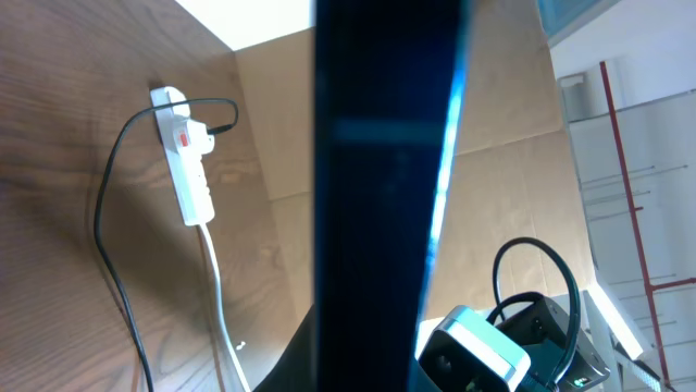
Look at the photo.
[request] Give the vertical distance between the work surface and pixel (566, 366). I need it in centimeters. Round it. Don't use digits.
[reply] thirty-eight centimetres
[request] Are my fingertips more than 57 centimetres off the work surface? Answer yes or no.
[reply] no
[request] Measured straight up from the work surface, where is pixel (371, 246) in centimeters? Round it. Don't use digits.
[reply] twenty-eight centimetres
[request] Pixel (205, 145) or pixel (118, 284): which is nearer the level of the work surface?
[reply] pixel (118, 284)
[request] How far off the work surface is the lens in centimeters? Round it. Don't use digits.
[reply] twenty-nine centimetres
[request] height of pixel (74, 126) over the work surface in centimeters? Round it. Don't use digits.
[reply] zero centimetres
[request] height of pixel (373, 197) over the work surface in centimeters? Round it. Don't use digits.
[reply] twenty-nine centimetres
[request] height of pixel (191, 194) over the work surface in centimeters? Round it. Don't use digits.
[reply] two centimetres
